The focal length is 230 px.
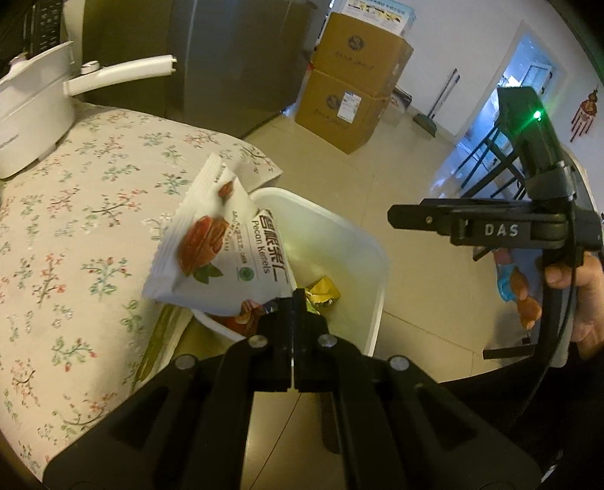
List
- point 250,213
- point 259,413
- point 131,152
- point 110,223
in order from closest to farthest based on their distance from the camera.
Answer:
point 250,213 < point 110,223 < point 131,152 < point 259,413

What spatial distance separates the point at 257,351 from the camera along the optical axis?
74 millimetres

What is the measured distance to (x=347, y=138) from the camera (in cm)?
94.4

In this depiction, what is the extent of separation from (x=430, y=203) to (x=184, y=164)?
0.879 feet

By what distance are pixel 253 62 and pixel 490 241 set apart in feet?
2.385

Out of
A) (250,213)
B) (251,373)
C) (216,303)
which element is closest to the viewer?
(251,373)

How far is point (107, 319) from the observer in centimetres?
13.7

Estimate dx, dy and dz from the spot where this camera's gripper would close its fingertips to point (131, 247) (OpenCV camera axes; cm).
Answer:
(-14.9, -2.7, 4.8)

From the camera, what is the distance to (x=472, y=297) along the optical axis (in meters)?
0.717

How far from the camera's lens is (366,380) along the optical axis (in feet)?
0.192

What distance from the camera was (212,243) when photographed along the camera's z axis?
0.100 meters

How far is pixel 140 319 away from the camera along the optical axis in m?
0.159

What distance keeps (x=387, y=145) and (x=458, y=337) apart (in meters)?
1.095

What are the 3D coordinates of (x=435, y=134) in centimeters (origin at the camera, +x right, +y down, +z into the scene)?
(139.4, -101.7, 178.2)

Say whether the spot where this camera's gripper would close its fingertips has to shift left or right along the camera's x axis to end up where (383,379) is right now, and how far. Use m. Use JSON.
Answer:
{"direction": "right", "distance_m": 0.031}

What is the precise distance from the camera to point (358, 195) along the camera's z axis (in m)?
0.834

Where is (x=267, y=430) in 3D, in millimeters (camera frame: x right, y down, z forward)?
(-49, 387, 350)

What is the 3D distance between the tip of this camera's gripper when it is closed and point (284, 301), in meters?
0.025

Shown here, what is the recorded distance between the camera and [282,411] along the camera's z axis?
382 millimetres

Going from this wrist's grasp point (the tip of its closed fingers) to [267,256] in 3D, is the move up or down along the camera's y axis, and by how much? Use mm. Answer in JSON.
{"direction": "up", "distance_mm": 26}

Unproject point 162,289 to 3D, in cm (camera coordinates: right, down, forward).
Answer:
(-4.9, 1.9, 7.6)

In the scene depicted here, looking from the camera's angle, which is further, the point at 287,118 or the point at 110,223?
the point at 287,118

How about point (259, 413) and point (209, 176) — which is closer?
point (209, 176)

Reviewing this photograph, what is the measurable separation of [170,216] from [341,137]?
3.035 ft

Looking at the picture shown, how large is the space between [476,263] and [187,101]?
1282mm

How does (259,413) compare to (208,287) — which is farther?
(259,413)

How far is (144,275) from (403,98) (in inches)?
93.45
